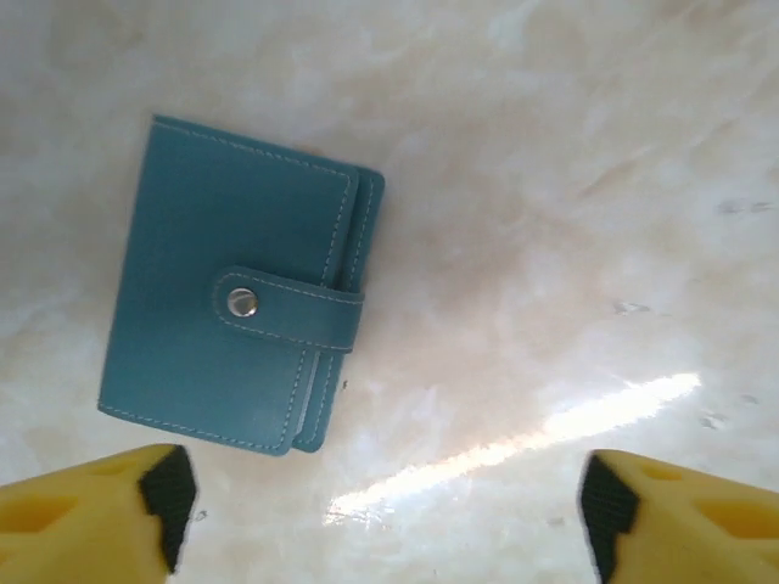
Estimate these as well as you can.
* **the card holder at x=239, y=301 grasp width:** 8.1 centimetres
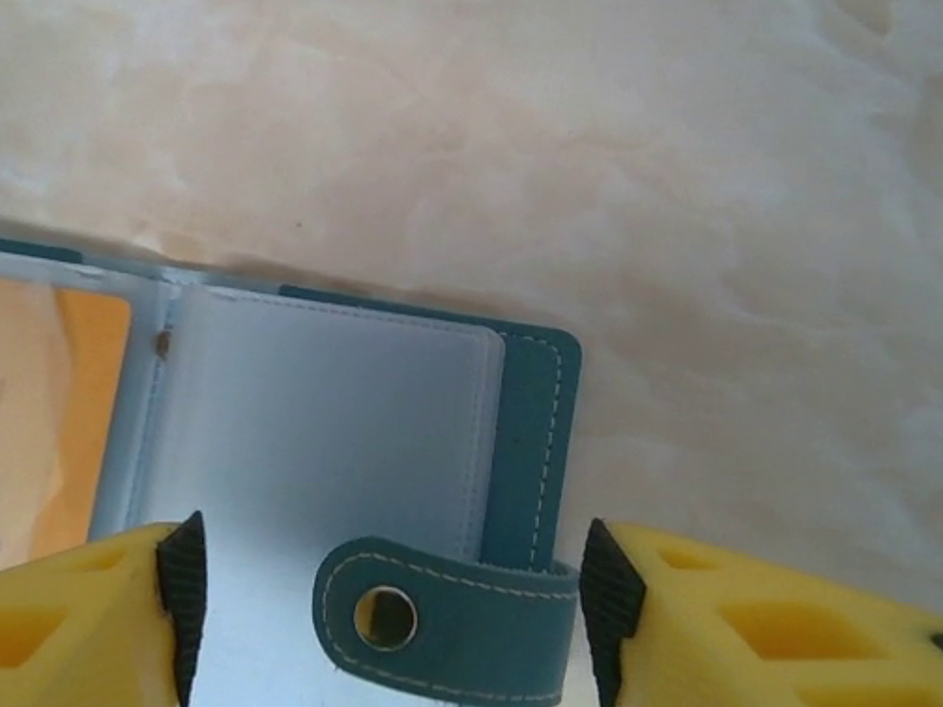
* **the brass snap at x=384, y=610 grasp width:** 1.0 centimetres
